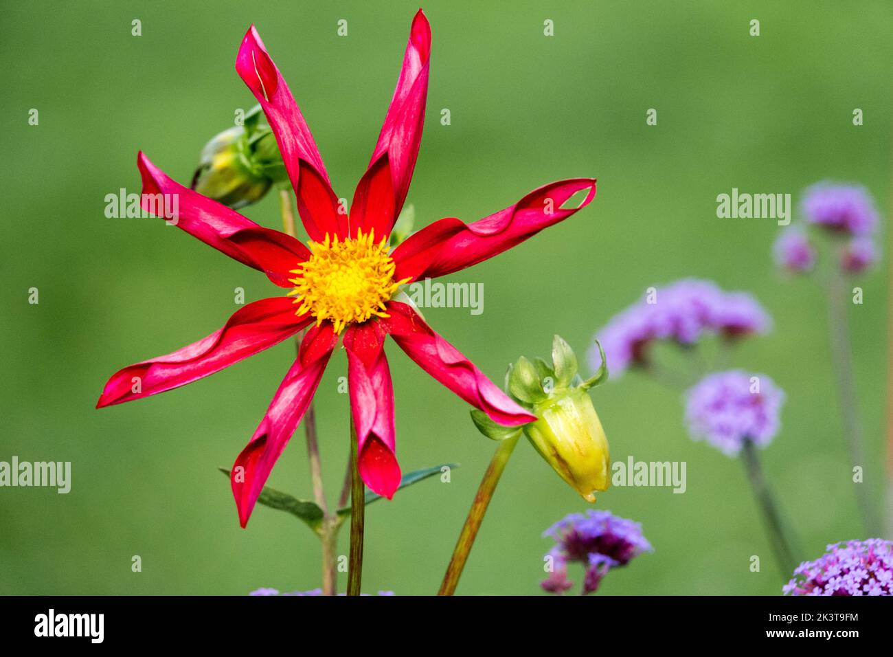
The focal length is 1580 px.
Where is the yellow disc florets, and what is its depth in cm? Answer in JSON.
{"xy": [345, 281], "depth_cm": 30.0}
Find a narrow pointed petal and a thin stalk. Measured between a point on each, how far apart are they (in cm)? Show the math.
Narrow pointed petal: pixel (398, 134), depth ≈ 30.3 cm
Thin stalk: pixel (312, 440), depth ≈ 33.6 cm
Gap across the image ≈ 6.4 cm
Depth gap = 33.6 - 30.3 = 3.3 cm
Total distance = sqrt(gap across the image^2 + depth gap^2) = sqrt(6.4^2 + 3.3^2) = 7.2 cm
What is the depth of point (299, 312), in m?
0.301
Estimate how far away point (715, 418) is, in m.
0.487
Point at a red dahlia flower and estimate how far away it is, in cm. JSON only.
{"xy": [339, 279], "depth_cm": 30.0}
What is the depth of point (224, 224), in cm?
30.1
